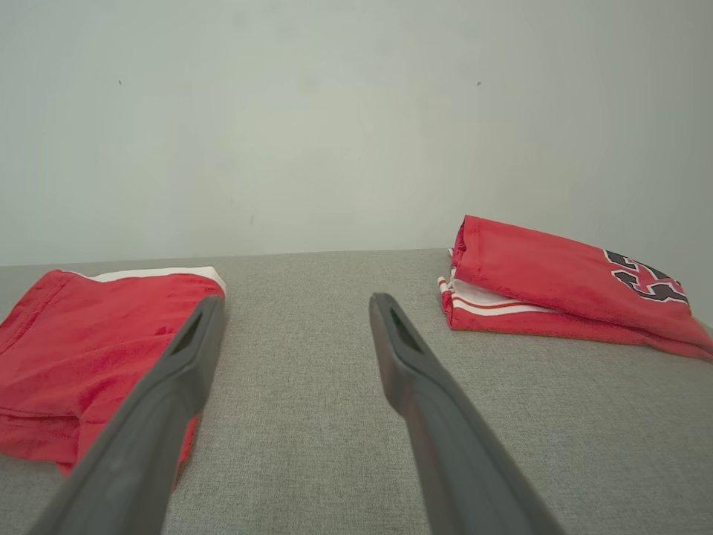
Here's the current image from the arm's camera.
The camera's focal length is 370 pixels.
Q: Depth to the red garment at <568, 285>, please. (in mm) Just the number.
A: 335
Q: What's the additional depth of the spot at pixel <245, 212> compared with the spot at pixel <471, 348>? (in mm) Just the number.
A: 336
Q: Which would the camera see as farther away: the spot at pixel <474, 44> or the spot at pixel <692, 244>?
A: spot at pixel <692, 244>
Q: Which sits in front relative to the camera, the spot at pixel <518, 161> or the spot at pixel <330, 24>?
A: spot at pixel <330, 24>
